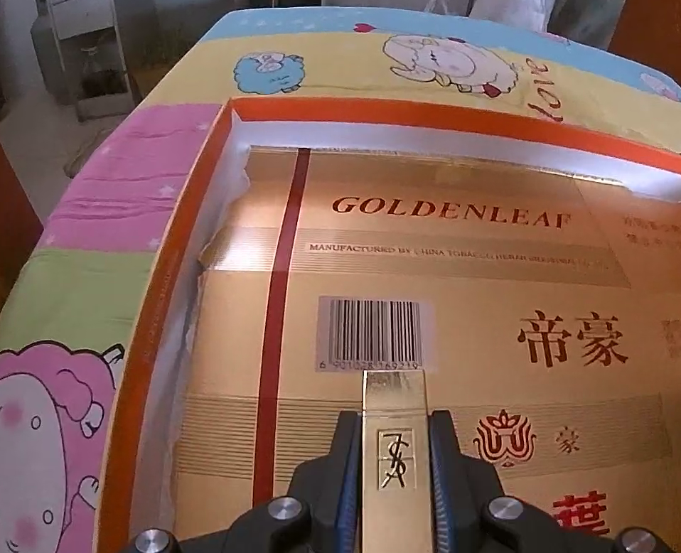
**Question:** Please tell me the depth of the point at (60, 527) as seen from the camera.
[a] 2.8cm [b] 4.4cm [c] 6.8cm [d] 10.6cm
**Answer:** d

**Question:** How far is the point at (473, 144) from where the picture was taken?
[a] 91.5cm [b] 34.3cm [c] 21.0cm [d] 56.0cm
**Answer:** c

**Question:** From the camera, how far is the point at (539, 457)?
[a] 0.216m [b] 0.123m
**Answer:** b

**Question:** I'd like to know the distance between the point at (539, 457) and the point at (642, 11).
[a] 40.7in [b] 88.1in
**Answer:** a

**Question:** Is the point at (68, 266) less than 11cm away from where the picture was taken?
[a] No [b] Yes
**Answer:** a

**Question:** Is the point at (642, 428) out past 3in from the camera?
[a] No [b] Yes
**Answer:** b

